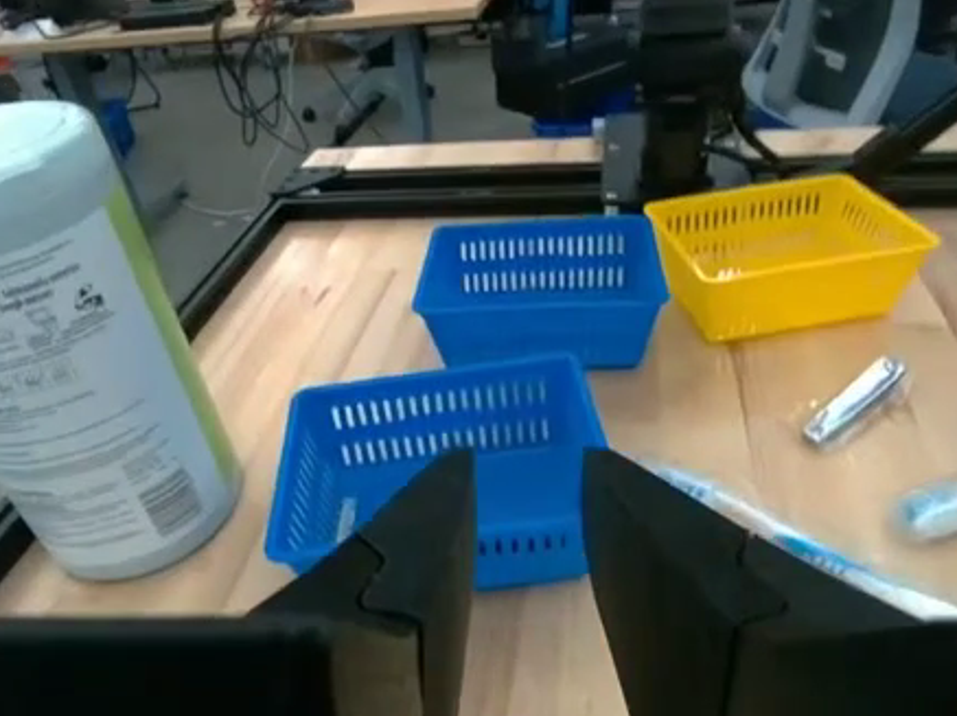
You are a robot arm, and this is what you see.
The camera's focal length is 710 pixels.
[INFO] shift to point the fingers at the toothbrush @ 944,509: Right 222 mm; down 128 mm
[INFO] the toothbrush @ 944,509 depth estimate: 341 mm
